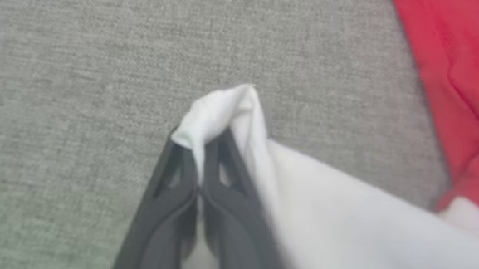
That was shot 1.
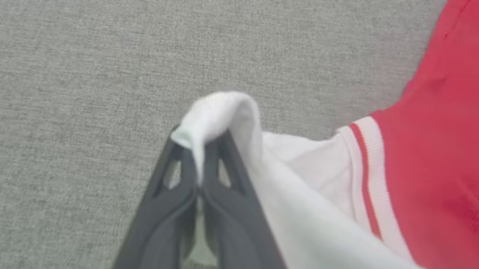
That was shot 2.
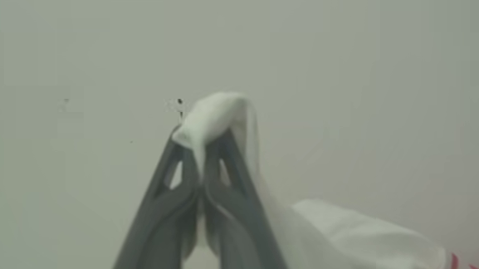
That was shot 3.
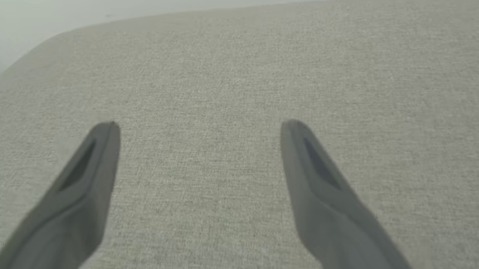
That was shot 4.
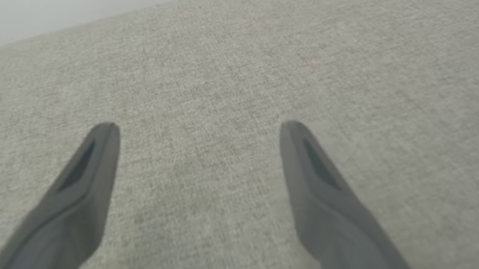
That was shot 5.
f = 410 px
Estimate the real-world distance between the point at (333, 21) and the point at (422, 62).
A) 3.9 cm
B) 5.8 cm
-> B
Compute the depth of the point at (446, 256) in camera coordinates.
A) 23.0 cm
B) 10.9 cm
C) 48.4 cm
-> B
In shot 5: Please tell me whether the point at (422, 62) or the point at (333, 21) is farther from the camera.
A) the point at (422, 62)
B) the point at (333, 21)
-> B
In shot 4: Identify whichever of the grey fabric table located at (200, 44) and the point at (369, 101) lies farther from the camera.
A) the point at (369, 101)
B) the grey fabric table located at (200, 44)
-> B
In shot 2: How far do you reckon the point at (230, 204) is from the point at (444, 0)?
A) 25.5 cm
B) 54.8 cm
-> A
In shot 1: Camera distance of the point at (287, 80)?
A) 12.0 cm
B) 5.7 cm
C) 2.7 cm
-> A
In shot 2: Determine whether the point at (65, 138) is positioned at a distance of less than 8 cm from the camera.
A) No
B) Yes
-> A
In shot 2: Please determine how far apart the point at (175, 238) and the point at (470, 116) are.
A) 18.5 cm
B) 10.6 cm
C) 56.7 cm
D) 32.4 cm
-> A
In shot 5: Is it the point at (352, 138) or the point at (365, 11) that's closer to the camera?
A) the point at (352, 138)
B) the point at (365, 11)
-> A
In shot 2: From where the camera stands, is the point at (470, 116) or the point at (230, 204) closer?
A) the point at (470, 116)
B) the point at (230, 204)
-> B
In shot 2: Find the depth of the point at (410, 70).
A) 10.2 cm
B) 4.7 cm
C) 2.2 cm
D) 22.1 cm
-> D
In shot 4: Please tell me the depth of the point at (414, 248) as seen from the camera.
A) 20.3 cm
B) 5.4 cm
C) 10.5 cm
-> A
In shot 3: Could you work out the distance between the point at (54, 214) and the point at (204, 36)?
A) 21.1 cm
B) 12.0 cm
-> A
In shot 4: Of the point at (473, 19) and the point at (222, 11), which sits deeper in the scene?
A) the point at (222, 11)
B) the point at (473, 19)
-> A
